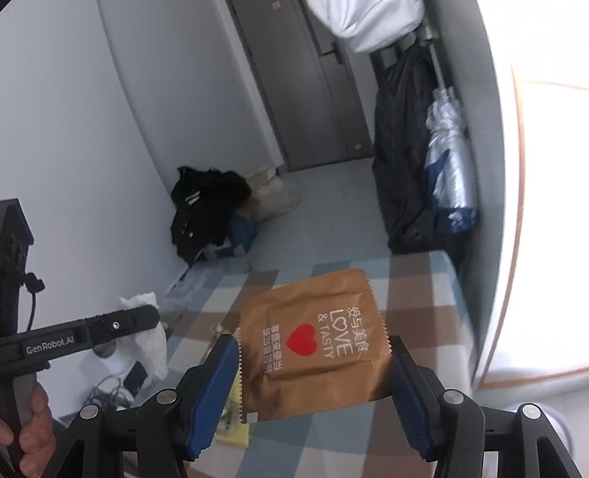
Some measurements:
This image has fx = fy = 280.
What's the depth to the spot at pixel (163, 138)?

1.41 m

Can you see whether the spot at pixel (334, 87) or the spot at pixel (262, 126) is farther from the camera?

The spot at pixel (262, 126)

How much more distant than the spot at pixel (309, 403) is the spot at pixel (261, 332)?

0.03 m

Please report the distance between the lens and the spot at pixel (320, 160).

2.59 m

